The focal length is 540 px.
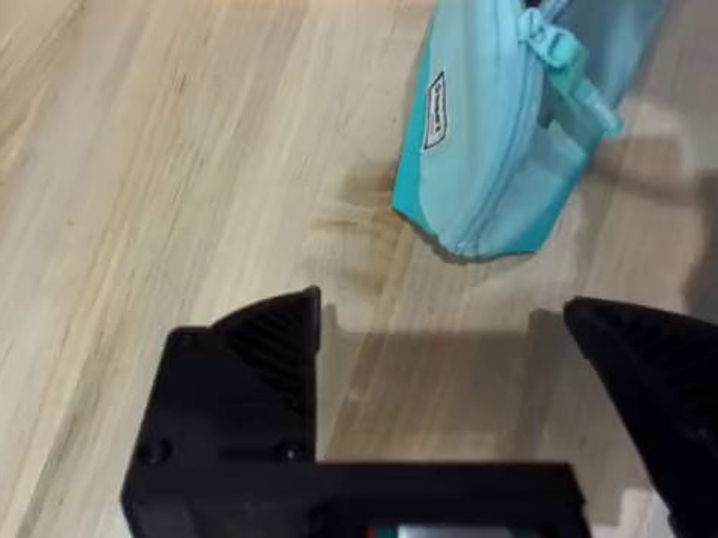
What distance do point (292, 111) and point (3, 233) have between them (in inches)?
7.13

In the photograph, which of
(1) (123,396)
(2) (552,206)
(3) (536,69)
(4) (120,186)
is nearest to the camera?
(3) (536,69)

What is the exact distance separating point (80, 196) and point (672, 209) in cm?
31.0

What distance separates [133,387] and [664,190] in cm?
28.2

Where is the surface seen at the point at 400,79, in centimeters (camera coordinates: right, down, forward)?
(2.2, -10.2, 29.7)

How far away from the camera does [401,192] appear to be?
0.908 feet

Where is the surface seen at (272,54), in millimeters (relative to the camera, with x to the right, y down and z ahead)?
(-49, -122, 308)

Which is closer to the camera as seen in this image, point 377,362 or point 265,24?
point 377,362

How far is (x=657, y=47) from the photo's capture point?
288mm

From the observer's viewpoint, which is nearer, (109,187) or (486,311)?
(486,311)

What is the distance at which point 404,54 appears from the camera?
30.0 centimetres

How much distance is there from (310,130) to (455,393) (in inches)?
6.17

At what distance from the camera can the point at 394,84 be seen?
29.7 centimetres

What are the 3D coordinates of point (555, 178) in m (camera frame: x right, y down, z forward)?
(0.086, -0.040, 0.246)

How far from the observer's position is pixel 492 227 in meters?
0.240

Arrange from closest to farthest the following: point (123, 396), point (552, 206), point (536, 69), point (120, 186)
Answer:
point (536, 69) → point (552, 206) → point (123, 396) → point (120, 186)

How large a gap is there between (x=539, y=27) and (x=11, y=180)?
0.292 m

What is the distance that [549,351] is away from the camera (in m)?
0.263

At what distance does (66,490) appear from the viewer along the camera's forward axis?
0.270 metres

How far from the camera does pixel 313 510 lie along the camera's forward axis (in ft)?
0.312

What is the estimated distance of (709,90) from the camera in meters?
0.281

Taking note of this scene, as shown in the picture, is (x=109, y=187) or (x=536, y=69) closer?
(x=536, y=69)

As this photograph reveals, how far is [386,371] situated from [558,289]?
91 millimetres
